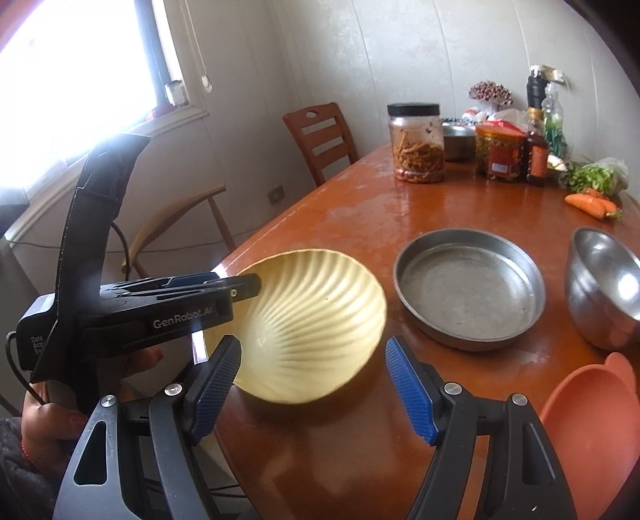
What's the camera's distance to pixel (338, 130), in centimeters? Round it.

about 114 cm

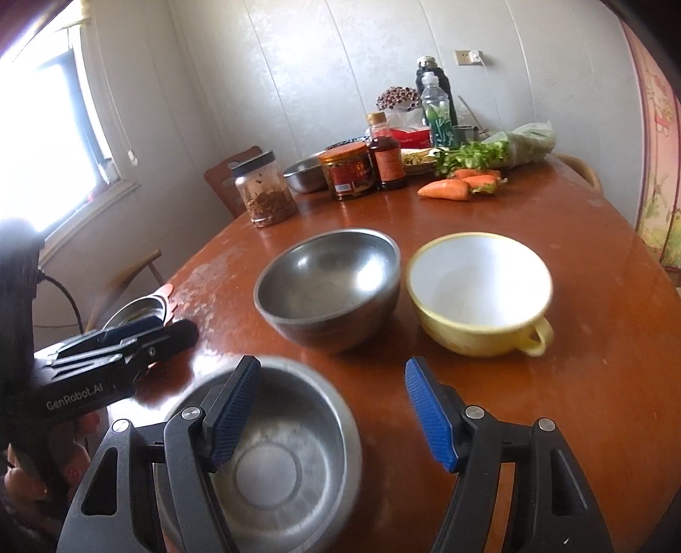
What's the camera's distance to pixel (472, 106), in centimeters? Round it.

about 79 cm

